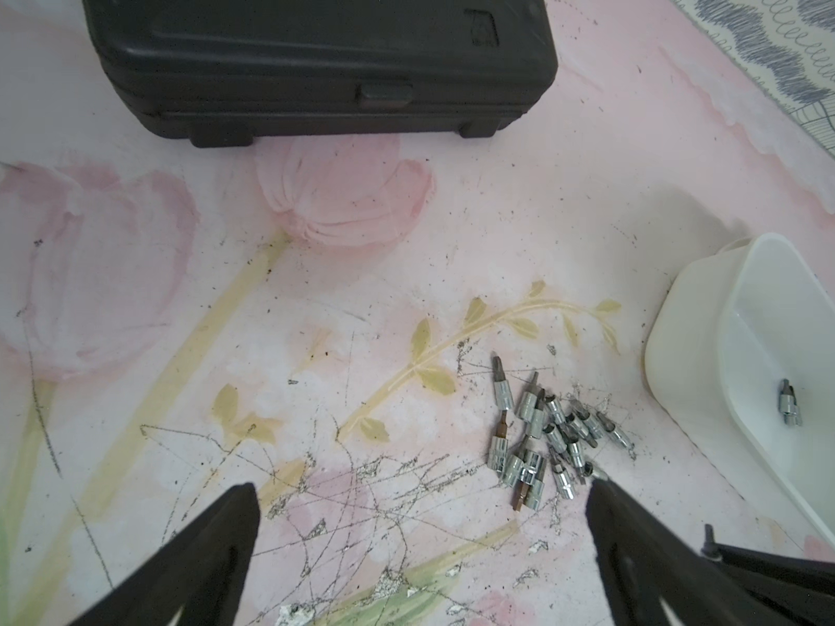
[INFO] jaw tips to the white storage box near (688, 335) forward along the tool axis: 16 centimeters.
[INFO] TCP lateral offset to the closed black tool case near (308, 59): Left 5 centimeters.
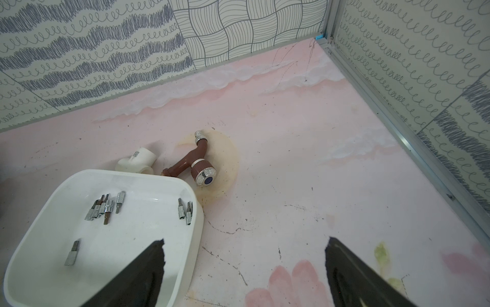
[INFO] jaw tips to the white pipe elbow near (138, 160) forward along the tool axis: 21 centimeters.
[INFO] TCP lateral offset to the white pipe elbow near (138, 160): Left 19 centimeters.
